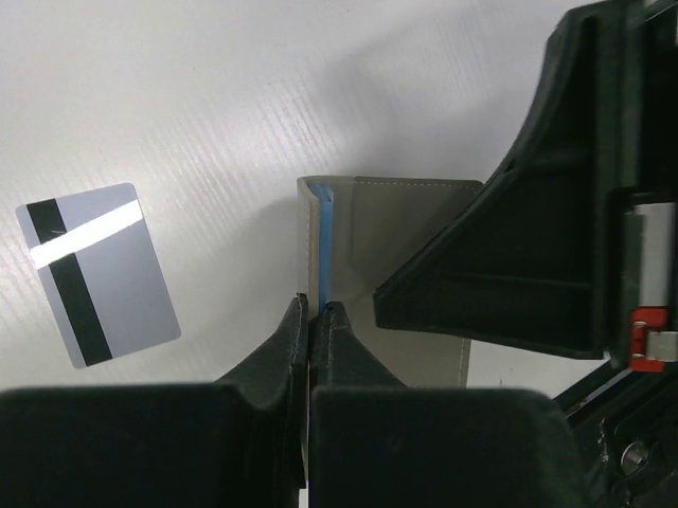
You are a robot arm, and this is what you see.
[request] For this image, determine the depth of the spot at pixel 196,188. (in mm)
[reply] 219
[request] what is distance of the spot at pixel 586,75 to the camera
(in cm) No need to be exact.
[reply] 11
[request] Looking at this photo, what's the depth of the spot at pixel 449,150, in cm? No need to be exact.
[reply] 26
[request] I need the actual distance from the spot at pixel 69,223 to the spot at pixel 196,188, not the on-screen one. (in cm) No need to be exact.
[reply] 6
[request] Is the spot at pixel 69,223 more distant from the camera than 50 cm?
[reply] No.
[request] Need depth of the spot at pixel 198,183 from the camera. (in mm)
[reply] 219
